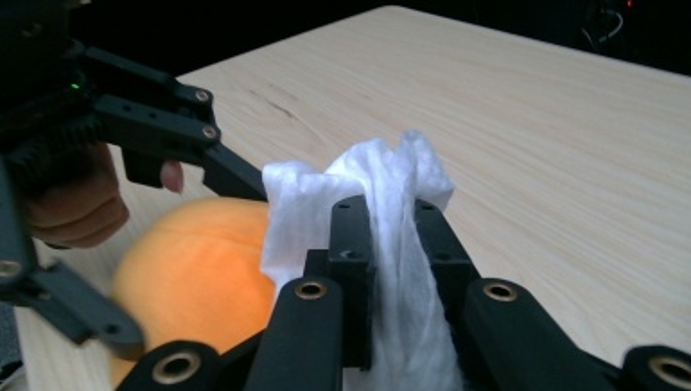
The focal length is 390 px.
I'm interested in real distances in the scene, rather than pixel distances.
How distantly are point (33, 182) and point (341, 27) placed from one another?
0.525m

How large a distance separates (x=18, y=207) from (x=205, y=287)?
3.15 inches

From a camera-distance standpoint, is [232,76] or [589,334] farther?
[232,76]

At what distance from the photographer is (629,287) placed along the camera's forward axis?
0.226 m

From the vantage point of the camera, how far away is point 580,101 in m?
0.386

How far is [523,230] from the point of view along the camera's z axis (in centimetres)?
26.5

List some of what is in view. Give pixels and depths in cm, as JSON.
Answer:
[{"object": "plush", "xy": [196, 253], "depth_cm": 11.8}, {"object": "crumpled white wipe", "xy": [393, 173], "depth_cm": 11.4}]

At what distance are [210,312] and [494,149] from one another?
29.4 cm

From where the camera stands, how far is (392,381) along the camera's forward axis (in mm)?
74

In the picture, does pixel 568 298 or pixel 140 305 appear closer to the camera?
pixel 140 305

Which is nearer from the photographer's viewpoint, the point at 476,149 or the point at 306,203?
the point at 306,203

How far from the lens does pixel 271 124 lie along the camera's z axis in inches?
15.74

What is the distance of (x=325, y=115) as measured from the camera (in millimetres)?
406

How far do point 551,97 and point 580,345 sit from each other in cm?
27.5

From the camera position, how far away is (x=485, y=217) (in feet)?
0.909

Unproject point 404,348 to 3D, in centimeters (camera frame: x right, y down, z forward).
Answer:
(1.1, 3.0, 7.5)

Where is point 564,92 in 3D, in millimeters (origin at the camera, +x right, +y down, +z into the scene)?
(225, -106, 401)

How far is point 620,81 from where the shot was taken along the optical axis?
0.408m
